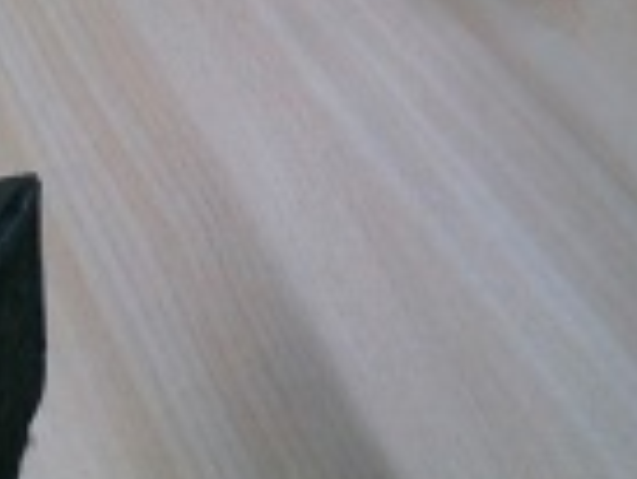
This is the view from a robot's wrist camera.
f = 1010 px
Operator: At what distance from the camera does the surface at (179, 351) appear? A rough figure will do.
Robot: 7 inches
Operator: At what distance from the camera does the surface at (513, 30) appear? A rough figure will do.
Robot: 8 inches
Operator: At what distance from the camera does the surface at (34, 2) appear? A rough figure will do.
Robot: 8 inches
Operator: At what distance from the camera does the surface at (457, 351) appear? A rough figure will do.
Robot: 7 inches
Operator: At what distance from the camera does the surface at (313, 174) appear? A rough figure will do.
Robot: 7 inches
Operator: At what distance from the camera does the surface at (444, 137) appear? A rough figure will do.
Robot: 7 inches
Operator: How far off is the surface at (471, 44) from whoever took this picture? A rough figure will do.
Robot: 8 inches
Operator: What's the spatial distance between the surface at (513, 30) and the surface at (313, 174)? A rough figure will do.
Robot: 2 inches
